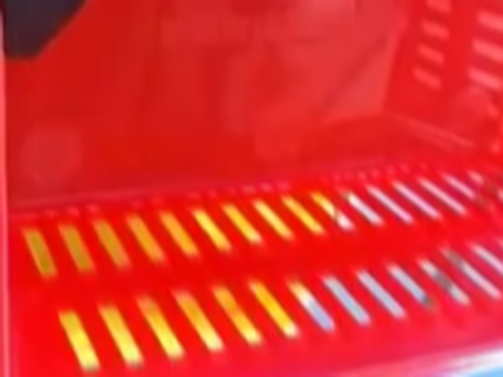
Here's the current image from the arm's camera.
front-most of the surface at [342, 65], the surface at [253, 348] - The surface at [253, 348]
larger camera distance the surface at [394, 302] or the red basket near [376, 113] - The red basket near [376, 113]
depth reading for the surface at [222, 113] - 16.8 cm
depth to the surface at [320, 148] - 18.3 cm
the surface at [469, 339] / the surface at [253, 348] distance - 3.9 cm
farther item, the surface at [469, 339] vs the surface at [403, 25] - The surface at [403, 25]
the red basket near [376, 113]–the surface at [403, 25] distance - 2.0 cm
